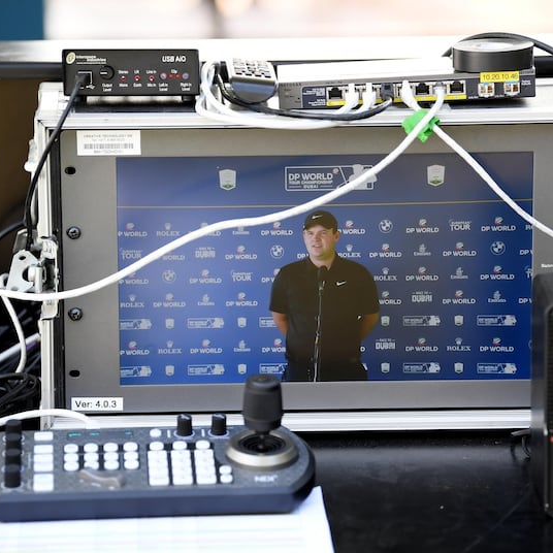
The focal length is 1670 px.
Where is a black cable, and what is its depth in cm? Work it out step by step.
Position in the image: (297, 112)
Edges: (221, 92), (386, 108)
Apparent size = √((386 - 221)² + (108 - 92)²) = 166 px
True size ≈ 14.5 cm
Distance = focal length × true size / apparent size = 1670 × 14.5 / 166 = 145.9 cm
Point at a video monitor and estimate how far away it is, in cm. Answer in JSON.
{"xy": [379, 224], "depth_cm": 146.8}
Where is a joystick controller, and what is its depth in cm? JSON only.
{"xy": [155, 467], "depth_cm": 134.2}
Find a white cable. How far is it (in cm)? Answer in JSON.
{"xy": [233, 221], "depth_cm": 142.3}
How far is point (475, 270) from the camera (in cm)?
147.5
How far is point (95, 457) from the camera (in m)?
1.35
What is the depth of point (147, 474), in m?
1.34
